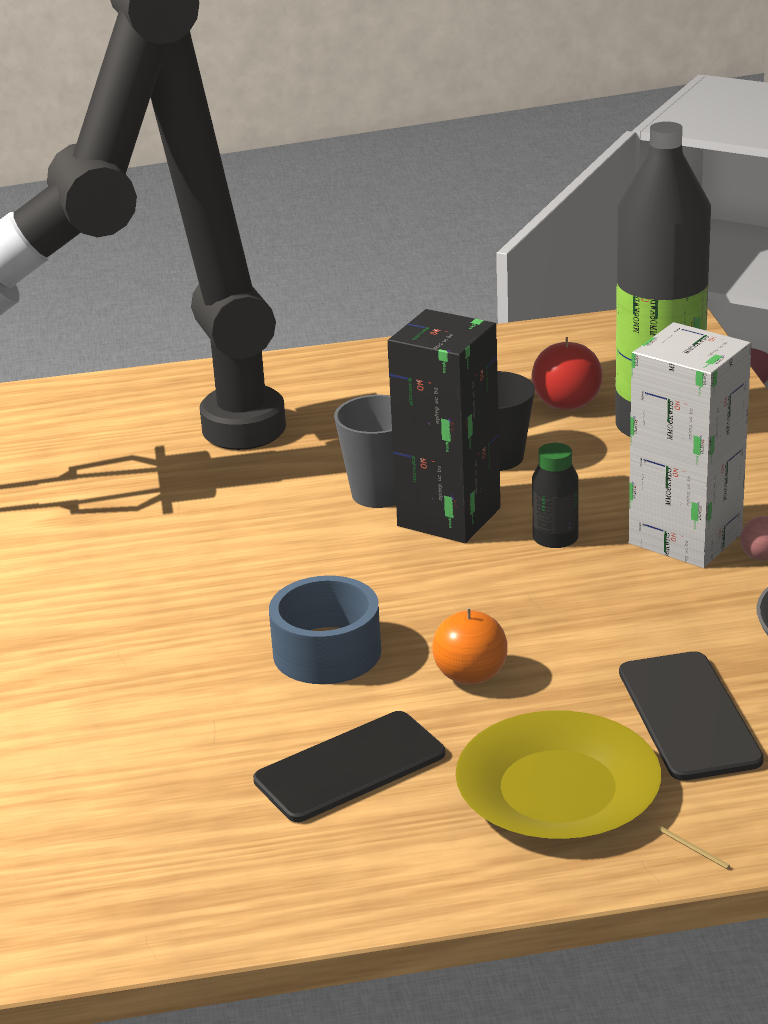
Am I right that the bottle at (659, 255) is closer to the camera than point (573, 805), or not? Answer yes or no.

no

Report the depth value at the phone at (690, 716). I need it in m.

1.59 meters

Give me the depth of the box at (445, 424). I need it in m.

1.79 meters

Distance from the box at (445, 424) to the phone at (690, 716)? I need it in m.

0.36 meters

How far would I have to move to get from the bottle at (659, 255) to point (606, 263) in a straight line? I need it in m.

0.87 meters

